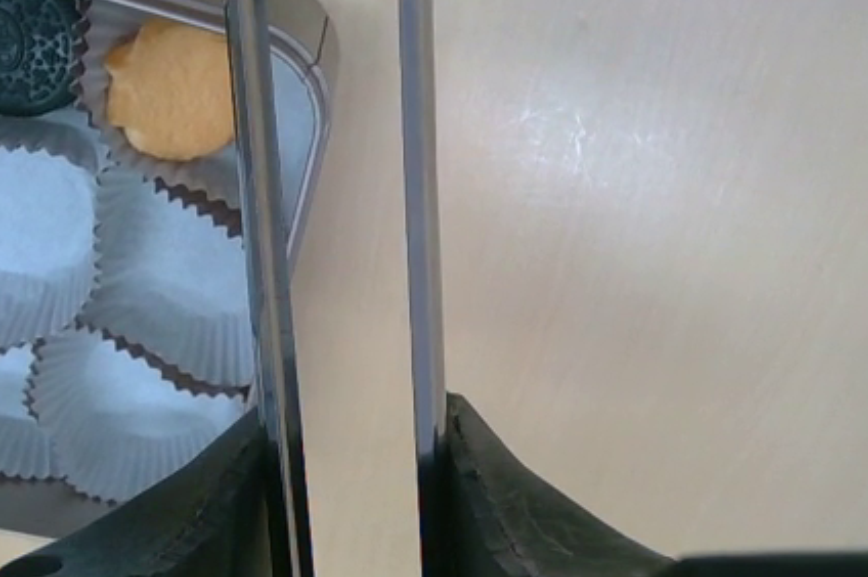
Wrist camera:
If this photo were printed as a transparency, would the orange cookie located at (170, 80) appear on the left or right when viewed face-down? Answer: right
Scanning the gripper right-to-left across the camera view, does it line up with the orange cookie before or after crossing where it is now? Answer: after
